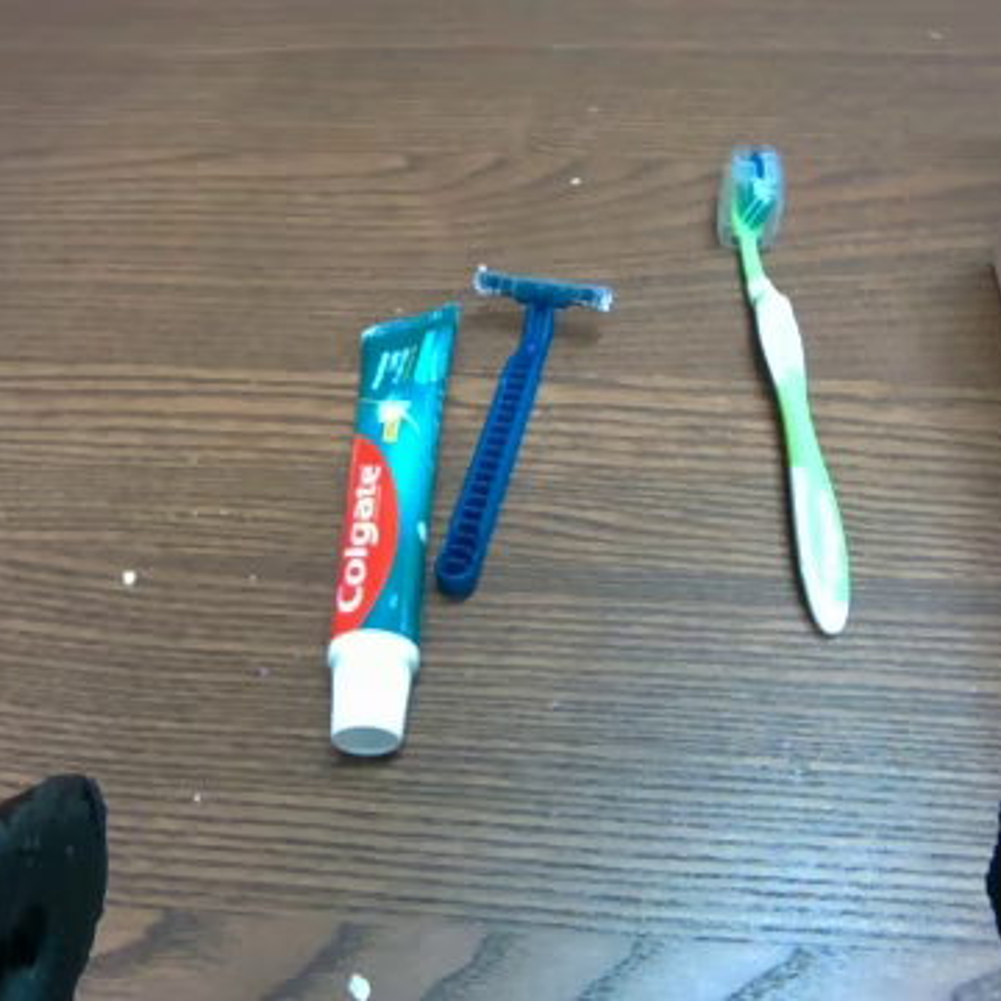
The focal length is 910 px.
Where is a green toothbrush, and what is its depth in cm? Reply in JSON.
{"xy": [754, 193], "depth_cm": 30.6}
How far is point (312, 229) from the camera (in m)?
0.326
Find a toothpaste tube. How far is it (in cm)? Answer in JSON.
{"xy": [407, 346], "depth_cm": 26.8}
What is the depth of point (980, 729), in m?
0.212
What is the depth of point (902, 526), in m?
0.247
